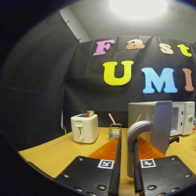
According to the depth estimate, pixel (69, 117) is 93.2 centimetres from the camera.
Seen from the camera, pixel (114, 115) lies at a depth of 77.7 centimetres.
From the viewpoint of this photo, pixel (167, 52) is 67.2 centimetres away.
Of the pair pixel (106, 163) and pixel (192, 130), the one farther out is pixel (192, 130).
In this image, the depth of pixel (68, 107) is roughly 94.3 centimetres.
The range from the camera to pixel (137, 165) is 5.4 centimetres.
